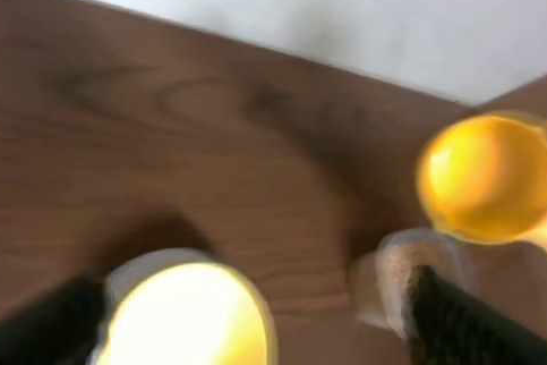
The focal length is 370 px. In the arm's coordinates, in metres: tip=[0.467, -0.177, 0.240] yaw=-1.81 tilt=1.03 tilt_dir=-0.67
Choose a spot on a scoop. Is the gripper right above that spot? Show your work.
Scoop: at (498, 162)
Spot straight below the gripper: (71, 316)
Offset right in the image ~ 0.151 m
Offset up in the image ~ 0.075 m
Image right, in the arm's axes = (cos(yaw), sin(yaw)) = (cos(-1.81), sin(-1.81)) = (-0.237, -0.972)
Image up, in the arm's axes = (-sin(yaw), cos(yaw)) = (0.972, -0.237)
Move = offset right * image right + offset up * image up = 0.151 * (-0.237, -0.972) + 0.075 * (0.972, -0.237) = (0.037, -0.165) m
Target = tip + move = (0.467, -0.177) + (0.037, -0.165) = (0.504, -0.342) m
Length of the move = sqrt(0.037**2 + (-0.165)**2) = 0.169 m
Lined up (within 0.02 m)? 0.169 >= 0.02, so no
